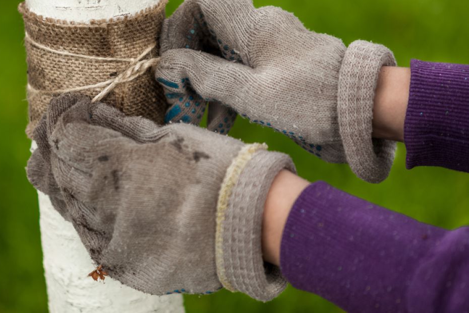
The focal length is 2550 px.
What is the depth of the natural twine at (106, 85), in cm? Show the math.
Edges: (24, 37), (154, 48)
Real span ~ 9.3 cm
Apparent span = sqrt((154 - 24)**2 + (48 - 37)**2) = 130 px
Depth = focal length * real span / apparent span = 2550 * 9.3 / 130 = 182.4 cm
